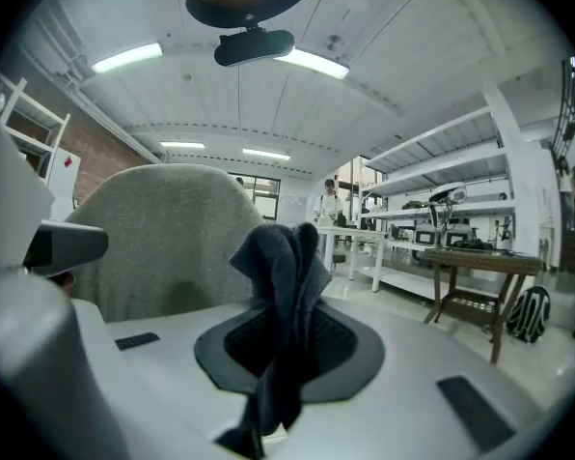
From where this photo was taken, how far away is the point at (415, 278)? 142.7 cm
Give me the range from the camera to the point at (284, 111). 230.3 cm
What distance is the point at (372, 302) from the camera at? 132.5 cm
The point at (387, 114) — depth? 186.6 cm
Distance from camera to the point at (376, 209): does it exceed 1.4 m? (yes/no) Yes
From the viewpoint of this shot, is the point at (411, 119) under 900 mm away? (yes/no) No
